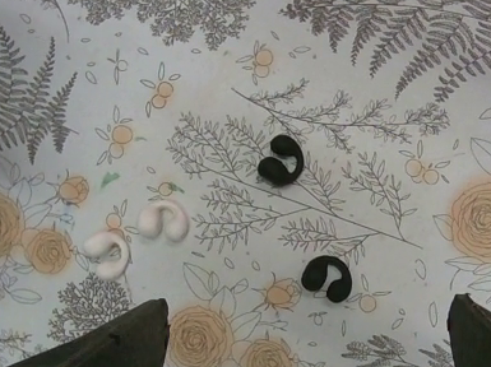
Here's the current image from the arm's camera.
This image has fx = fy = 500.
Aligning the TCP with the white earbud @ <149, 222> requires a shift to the left.
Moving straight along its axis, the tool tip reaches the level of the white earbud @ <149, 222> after 0.109 metres.
